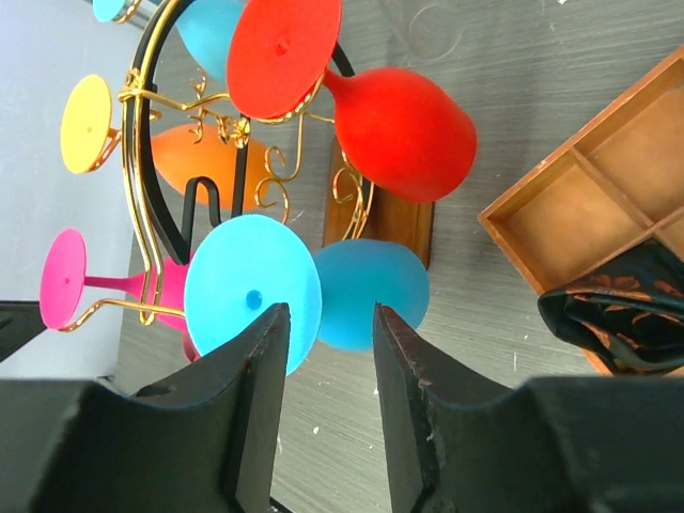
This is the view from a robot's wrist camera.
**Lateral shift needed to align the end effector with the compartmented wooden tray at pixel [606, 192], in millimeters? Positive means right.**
221

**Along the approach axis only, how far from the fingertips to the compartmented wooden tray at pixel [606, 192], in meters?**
0.176

